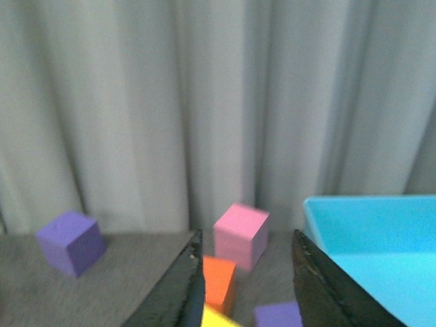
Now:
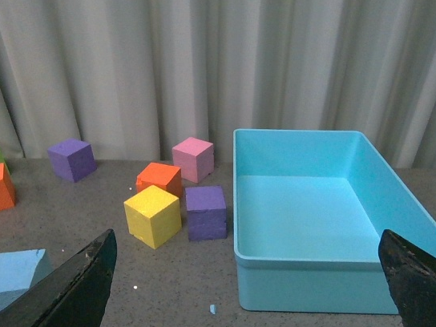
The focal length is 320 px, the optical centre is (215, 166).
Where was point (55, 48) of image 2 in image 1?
[45, 92]
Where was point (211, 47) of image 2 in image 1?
[264, 83]
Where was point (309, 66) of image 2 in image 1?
[396, 105]
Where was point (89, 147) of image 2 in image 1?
[95, 225]
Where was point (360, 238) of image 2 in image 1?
out of view
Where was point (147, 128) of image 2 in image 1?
[173, 193]
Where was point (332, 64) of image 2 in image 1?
[432, 104]
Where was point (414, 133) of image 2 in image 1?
out of view
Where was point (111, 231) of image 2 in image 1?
on the gripper
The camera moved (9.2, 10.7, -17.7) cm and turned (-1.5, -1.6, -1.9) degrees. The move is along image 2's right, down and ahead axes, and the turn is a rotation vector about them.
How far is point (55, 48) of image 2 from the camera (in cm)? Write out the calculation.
Match in image 1: (45, 92)
Lens distortion: small
Corrected for the turn = (45, 92) rotated by (1.5, 1.6, 1.9) degrees = (58, 79)
Parallax in y = 79 − 48 = 31 px
Pixels from centre = 79 − 166 = -87 px
Depth = (focal length × move down − pixels from centre × move ahead) ÷ parallax = (320 × 10.7 − (-87) × (-17.7)) ÷ 31 = (3424 − 1539.9) ÷ 31 = 1884.1 ÷ 31 = 60.8 cm
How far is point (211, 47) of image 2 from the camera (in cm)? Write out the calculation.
Match in image 1: (264, 83)
Lens distortion: small
Corrected for the turn = (264, 83) rotated by (1.5, 1.6, 1.9) degrees = (276, 75)
Parallax in x = 276 − 211 = 65 px
Pixels from centre = 276 − 215 = 61 px
Depth = (focal length × move right − pixels from centre × move ahead) ÷ parallax = (320 × 9.2 − 61 × (-17.7)) ÷ 65 = (2944 − (-1079.7)) ÷ 65 = 4023.7 ÷ 65 = 61.9 cm
